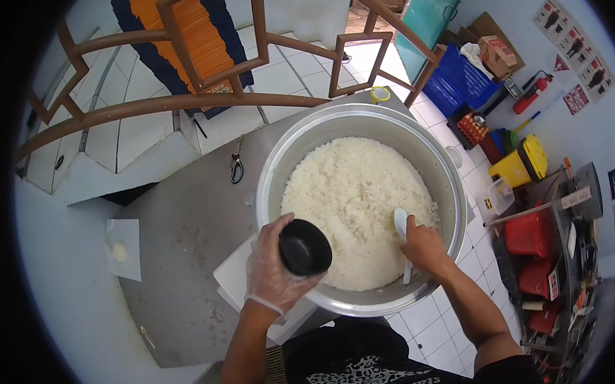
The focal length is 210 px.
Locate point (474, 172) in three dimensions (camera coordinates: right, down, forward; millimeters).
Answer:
(1640, -191, 1548)

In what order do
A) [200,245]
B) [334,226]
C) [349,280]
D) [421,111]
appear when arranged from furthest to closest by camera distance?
[421,111], [200,245], [334,226], [349,280]

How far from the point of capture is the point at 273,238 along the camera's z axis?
27.9cm

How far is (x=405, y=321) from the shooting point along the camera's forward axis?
1216 mm

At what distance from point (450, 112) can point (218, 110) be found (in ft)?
7.078

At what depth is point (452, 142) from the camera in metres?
1.694

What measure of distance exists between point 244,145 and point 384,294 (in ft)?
2.132

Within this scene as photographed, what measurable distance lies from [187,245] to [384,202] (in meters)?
0.659

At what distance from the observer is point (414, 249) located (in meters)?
0.375

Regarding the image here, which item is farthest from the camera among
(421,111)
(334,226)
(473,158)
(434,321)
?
(421,111)

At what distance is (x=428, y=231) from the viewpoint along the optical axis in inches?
14.71

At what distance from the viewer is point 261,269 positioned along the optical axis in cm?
26.7

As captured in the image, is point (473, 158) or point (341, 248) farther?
point (473, 158)

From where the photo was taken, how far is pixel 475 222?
4.590ft

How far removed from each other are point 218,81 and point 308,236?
1.656ft

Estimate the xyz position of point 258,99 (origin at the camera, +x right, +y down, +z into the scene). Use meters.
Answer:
(-0.182, -0.326, 0.673)

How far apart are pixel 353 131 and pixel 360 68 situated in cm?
200.0

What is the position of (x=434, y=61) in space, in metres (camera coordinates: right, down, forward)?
(0.645, -0.694, 0.765)

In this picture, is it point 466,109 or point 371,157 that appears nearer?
point 371,157

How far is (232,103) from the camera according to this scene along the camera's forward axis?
0.606 metres

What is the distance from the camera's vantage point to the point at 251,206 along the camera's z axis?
1.377ft

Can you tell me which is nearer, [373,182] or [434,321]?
[373,182]

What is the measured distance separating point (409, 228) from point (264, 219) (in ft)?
1.005
